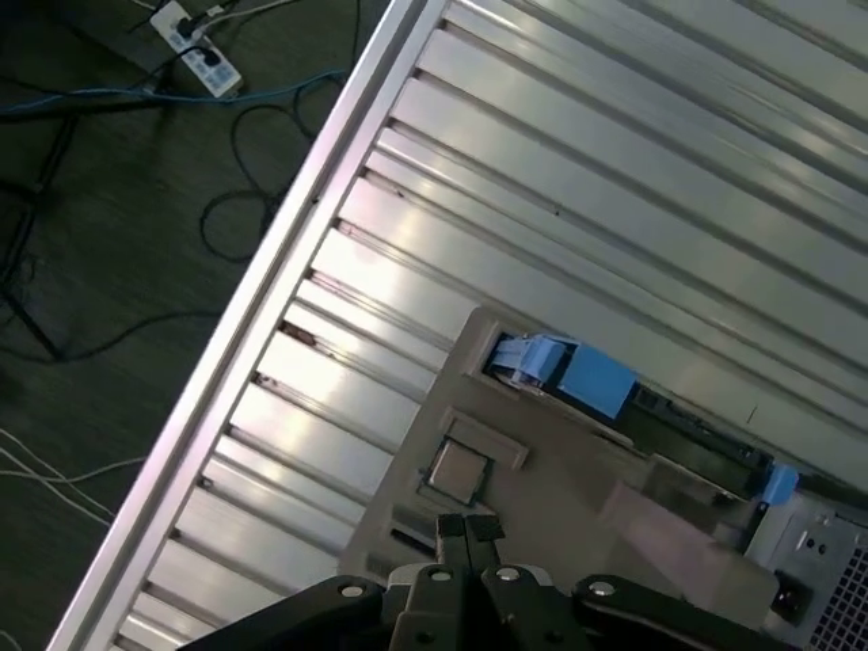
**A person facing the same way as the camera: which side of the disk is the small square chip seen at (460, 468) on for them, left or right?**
left

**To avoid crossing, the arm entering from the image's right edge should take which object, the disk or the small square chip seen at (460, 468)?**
the disk

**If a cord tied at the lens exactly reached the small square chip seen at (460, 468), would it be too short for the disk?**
no

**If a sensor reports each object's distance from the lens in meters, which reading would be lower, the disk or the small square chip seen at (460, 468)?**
the disk

